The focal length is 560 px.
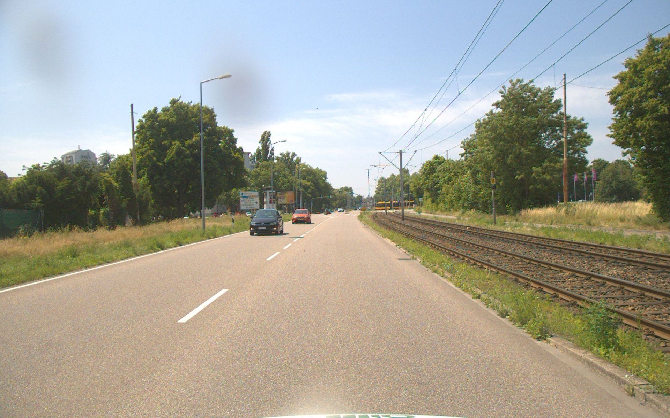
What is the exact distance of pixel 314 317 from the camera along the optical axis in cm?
794

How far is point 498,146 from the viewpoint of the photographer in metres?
53.9

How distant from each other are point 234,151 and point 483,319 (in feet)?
242

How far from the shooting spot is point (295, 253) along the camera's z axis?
64.0 ft

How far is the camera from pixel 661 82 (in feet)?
94.7

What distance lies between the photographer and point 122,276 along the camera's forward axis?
13.2 m

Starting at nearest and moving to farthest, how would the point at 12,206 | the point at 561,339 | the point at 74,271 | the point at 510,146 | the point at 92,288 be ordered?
the point at 561,339, the point at 92,288, the point at 74,271, the point at 12,206, the point at 510,146

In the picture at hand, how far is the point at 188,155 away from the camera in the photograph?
6782 cm

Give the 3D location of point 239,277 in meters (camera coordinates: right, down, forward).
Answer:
(-2.29, 1.54, 12.73)

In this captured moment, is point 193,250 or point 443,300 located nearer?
point 443,300

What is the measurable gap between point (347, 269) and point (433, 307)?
5.65 meters

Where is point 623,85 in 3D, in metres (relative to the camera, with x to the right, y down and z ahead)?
(15.31, -6.21, 30.49)

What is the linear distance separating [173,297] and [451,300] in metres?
4.79

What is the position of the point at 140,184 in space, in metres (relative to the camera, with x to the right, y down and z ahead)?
(-19.70, -2.02, 55.57)

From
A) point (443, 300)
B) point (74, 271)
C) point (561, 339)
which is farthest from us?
point (74, 271)

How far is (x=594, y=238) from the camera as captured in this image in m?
21.6

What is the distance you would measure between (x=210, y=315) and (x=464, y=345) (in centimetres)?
368

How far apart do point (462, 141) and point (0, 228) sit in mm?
51255

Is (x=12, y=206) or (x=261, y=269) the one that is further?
(x=12, y=206)

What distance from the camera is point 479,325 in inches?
291

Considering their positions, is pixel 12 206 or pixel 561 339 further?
pixel 12 206

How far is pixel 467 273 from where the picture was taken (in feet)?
41.5

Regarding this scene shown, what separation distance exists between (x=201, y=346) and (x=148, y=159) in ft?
245
